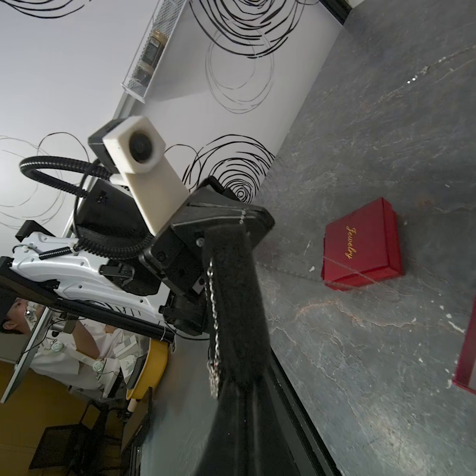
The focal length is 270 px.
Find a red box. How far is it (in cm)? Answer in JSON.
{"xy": [361, 243], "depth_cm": 30.9}
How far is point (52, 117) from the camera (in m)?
0.626
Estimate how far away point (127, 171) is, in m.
0.193
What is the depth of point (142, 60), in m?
0.581
